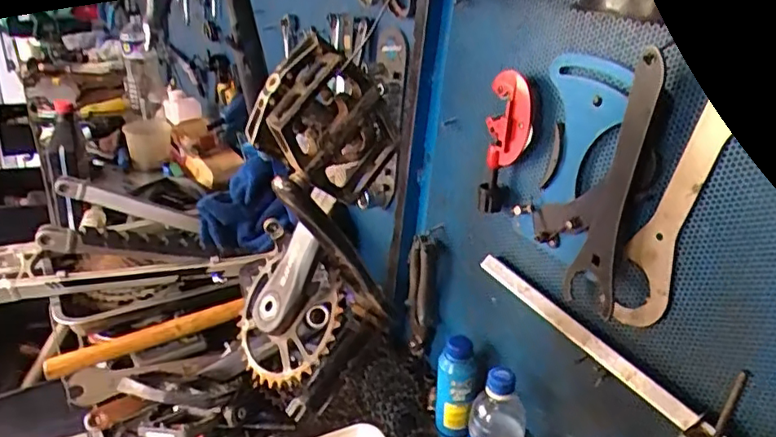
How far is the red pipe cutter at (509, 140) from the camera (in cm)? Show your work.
Opposite edges: (511, 68), (496, 211)
Actual size across the view ≈ 15.2 cm
Size in pixels = √((511 − 496)² + (211 − 68)²) = 144 px
Focal length ≈ 590 px
Distance from the camera = focal length × actual size / size in pixels = 590 × 15.2 / 144 = 62.3 cm
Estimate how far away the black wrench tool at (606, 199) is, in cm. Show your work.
Opposite edges: (660, 50), (601, 313)
Actual size across the view ≈ 24.2 cm
Size in pixels = √((660 − 601)² + (313 − 50)²) = 270 px
Distance from the camera = focal length × actual size / size in pixels = 590 × 24.2 / 270 = 52.9 cm
